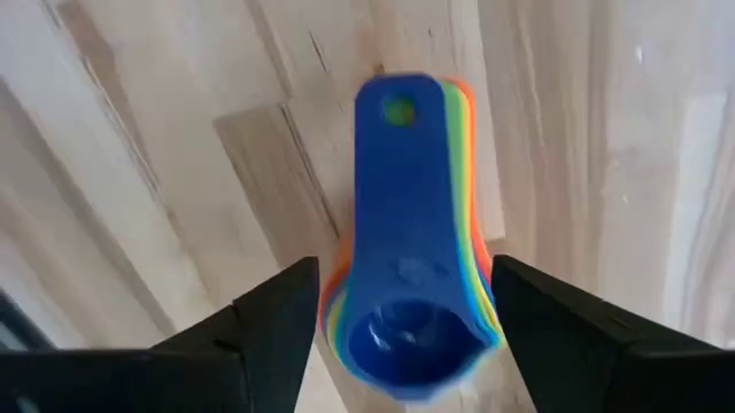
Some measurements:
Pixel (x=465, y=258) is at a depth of 13.5 cm.
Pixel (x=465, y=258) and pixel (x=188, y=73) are 15.0 cm apart.
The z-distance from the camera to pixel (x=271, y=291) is 7.9 cm.
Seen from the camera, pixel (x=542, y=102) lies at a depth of 17.4 cm.
